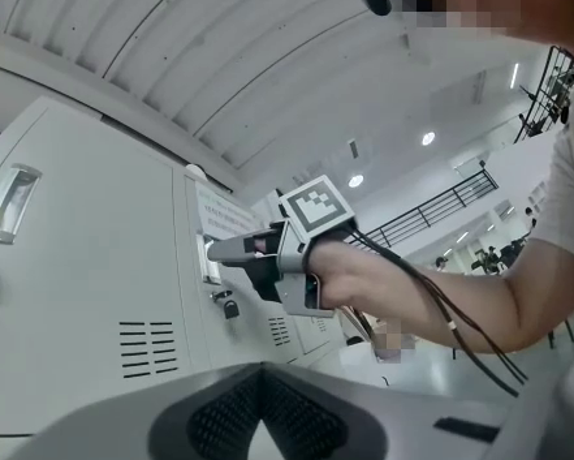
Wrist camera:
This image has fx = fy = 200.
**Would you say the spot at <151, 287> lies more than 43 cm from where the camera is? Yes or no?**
no

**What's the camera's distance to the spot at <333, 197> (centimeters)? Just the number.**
22.8

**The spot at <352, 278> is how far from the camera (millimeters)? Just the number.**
211

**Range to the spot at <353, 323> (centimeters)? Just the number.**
206.8

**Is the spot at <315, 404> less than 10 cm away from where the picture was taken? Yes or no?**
yes

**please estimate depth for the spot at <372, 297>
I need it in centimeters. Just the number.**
20.1

